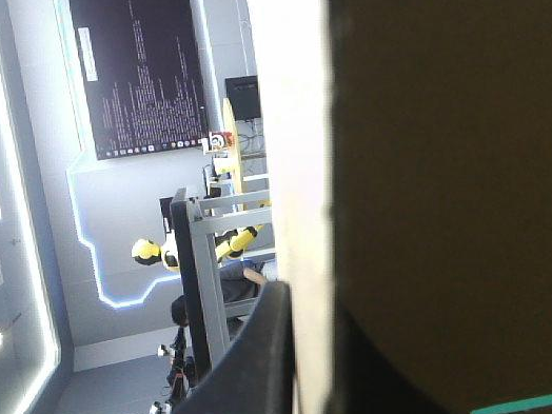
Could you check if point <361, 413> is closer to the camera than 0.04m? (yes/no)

No

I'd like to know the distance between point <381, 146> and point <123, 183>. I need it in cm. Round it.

Approx. 517cm

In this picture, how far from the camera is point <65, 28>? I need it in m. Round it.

Approx. 4.73m

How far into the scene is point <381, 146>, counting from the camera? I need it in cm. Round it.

Approx. 9cm

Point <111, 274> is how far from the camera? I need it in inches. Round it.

Approx. 205in

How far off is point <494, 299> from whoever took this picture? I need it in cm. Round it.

Approx. 9cm

